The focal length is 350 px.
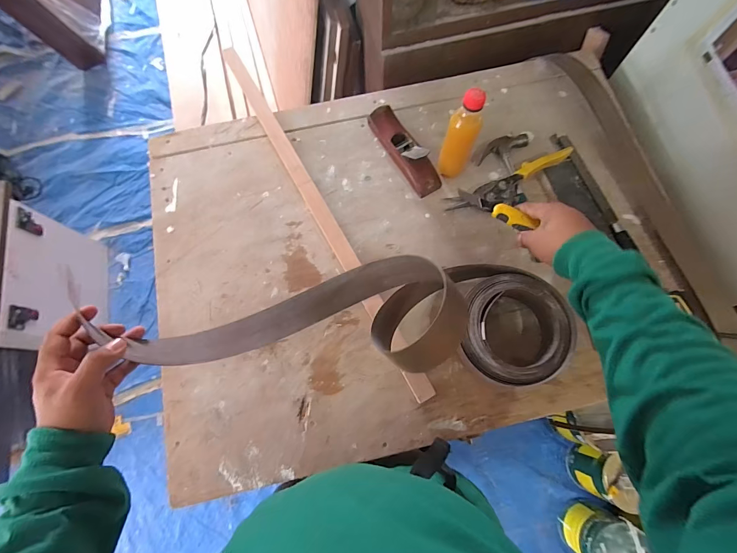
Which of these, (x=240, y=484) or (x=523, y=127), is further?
(x=523, y=127)

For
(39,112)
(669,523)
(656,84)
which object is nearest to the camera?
(669,523)

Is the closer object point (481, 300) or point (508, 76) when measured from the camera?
point (481, 300)

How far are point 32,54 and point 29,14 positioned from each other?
394 millimetres

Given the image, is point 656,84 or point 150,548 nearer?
point 656,84

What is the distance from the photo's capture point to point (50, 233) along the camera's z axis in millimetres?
1159

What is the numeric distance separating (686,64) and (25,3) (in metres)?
2.19

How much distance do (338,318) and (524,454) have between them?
99.9cm

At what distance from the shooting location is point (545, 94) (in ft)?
2.33

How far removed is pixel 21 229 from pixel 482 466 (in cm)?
161.8

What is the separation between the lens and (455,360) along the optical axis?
56.7 centimetres

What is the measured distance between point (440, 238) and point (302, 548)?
0.49 meters

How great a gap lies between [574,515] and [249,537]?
4.007ft

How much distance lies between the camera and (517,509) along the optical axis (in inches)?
44.78

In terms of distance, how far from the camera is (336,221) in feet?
2.09

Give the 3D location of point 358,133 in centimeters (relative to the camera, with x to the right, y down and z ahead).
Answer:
(-1.9, -28.0, 69.2)

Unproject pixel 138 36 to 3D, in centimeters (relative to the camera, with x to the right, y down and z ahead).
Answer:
(-112.2, -117.1, 172.2)

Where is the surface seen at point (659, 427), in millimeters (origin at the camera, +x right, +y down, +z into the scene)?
(247, 128, 299)

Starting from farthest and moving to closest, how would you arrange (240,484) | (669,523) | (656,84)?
(656,84), (240,484), (669,523)

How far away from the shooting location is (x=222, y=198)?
66.1cm

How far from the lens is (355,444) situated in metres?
0.54

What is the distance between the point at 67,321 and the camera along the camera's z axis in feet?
1.26

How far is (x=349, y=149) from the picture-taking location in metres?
0.68
